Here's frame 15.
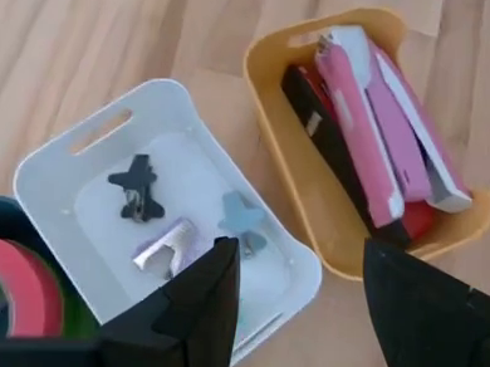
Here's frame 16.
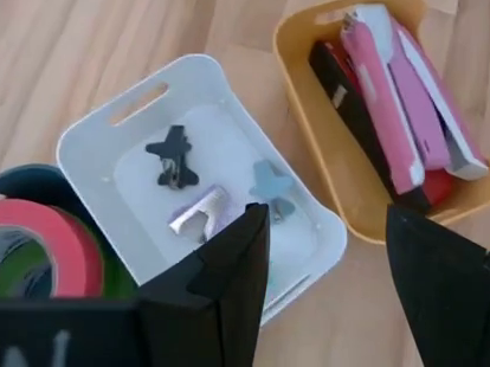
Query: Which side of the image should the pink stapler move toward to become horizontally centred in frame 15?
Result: left
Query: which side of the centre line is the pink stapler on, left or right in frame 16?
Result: right
